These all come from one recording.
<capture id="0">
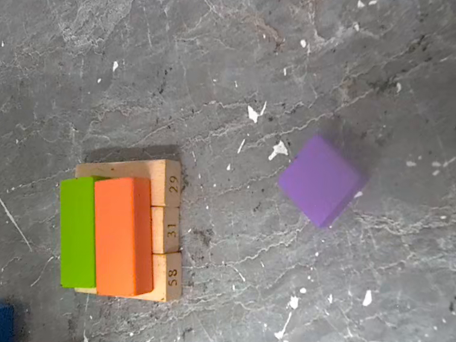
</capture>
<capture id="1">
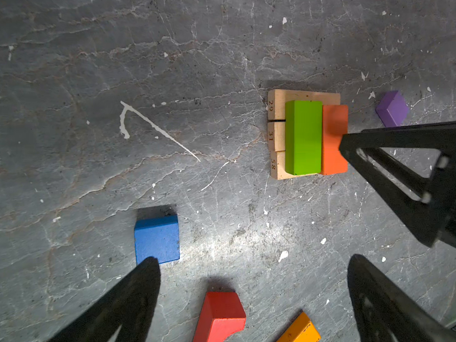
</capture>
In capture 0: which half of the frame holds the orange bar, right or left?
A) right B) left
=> B
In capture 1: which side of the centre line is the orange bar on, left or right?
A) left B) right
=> B
